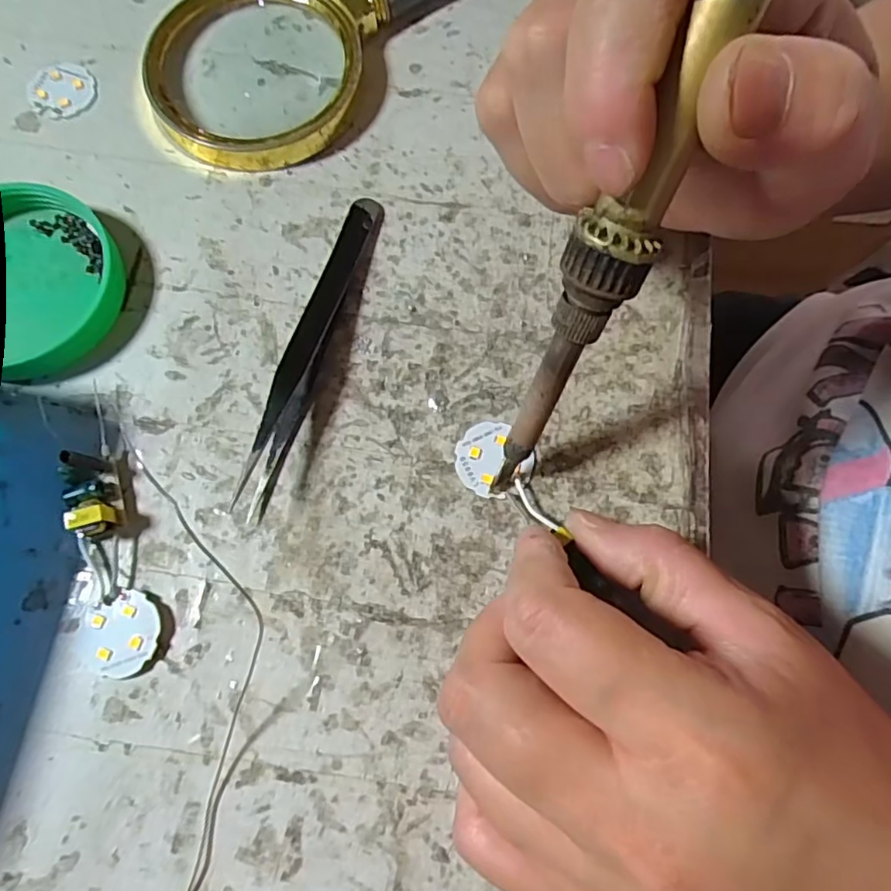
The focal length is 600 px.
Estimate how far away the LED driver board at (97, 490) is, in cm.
17.6
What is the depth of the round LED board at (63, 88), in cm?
22.0
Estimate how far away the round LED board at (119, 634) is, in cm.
16.9
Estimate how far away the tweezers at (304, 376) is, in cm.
18.9
